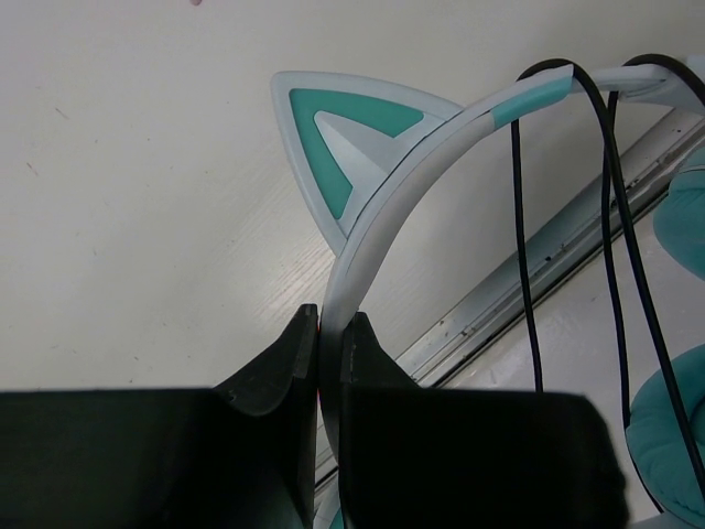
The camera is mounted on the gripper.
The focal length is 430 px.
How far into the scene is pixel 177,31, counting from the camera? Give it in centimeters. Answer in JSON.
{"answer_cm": 36.6}
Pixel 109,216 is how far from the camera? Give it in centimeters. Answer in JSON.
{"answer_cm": 40.8}
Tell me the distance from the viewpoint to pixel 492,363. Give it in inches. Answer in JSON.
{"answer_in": 14.0}
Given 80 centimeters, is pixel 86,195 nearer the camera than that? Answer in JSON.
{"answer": true}
